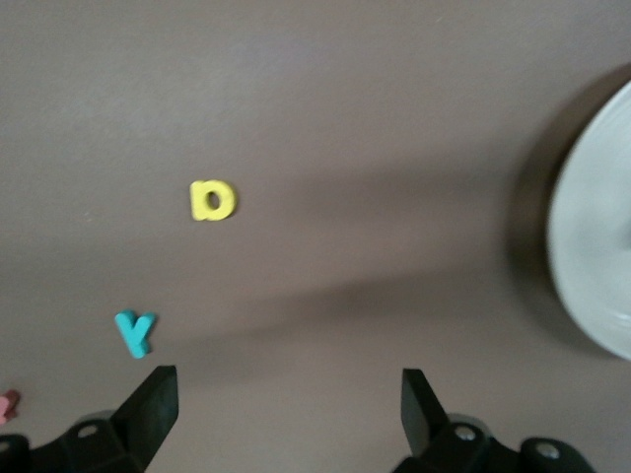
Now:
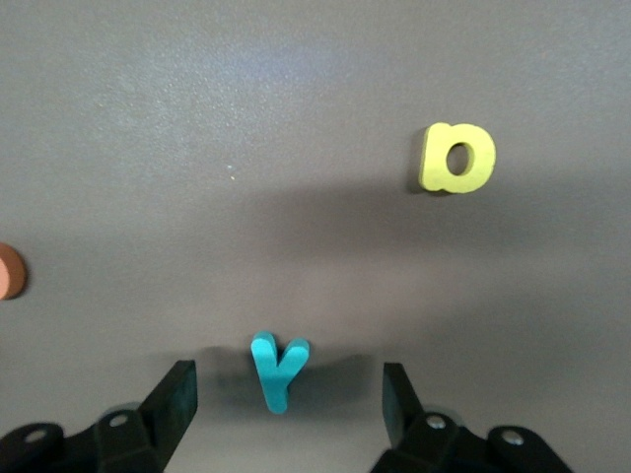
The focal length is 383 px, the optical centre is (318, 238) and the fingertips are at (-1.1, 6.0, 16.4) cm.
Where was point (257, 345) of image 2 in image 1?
[118, 318]
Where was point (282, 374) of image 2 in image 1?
[136, 334]
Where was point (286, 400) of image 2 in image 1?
[143, 349]
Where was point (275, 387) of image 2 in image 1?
[134, 342]
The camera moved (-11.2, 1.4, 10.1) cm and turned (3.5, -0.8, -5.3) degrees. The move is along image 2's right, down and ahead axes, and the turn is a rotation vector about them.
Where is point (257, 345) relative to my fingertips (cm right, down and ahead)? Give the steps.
In image 1: (118, 318)
Lens distortion: small
Corrected for the turn = (118, 318) rotated by (-3.5, 0.8, 5.3) degrees = (115, 323)
Shift in x = 115 - 257 = -142 px
Pixels from centre = 115 - 318 = -203 px
Depth = (focal length × move right - pixels from centre × move ahead) / shift = (383 × (-11.2) - (-203) × 10.1) / (-142) = (-4289.6 - (-2050.3)) / (-142) = -2239.3 / (-142) = 15.8 cm
Right of the camera = (x - centre x) × depth / focal length = (257 - 318) × 15.8 / 383 = -2.5 cm
Down from the camera = (y - centre y) × depth / focal length = (345 - 238) × 15.8 / 383 = 4.4 cm
Offset = (right, down, depth) - fingertips = (-2.5, 4.4, 15.8) - (-1.1, 6.0, 16.4) = (-1.4, -1.6, -0.6) cm
Would the fingertips close on that exact spot? maybe
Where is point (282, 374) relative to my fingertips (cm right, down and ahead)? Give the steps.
In image 1: (136, 334)
Lens distortion: small
Corrected for the turn = (136, 334) rotated by (-3.5, 0.8, 5.3) degrees = (130, 341)
Shift in x = 130 - 282 = -152 px
Pixels from centre = 130 - 318 = -188 px
Depth = (focal length × move right - pixels from centre × move ahead) / shift = (383 × (-11.2) - (-188) × 10.1) / (-152) = (-4289.6 - (-1898.8)) / (-152) = -2390.8 / (-152) = 15.7 cm
Right of the camera = (x - centre x) × depth / focal length = (282 - 318) × 15.7 / 383 = -1.5 cm
Down from the camera = (y - centre y) × depth / focal length = (374 - 238) × 15.7 / 383 = 5.6 cm
Offset = (right, down, depth) - fingertips = (-1.5, 5.6, 15.7) - (-1.1, 6.0, 16.4) = (-0.4, -0.4, -0.7) cm
Would the fingertips close on that exact spot? yes
